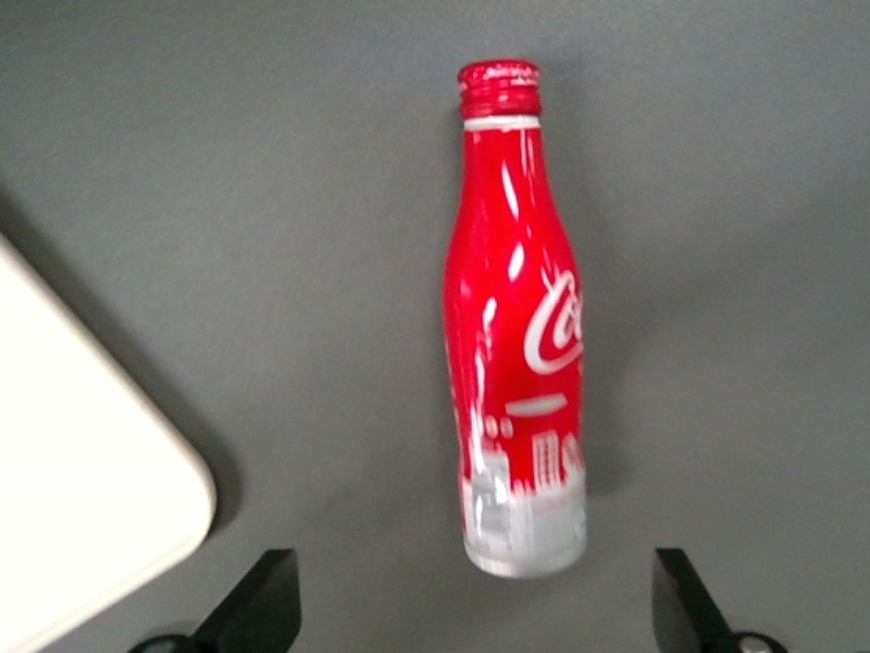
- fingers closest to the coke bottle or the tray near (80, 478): The coke bottle
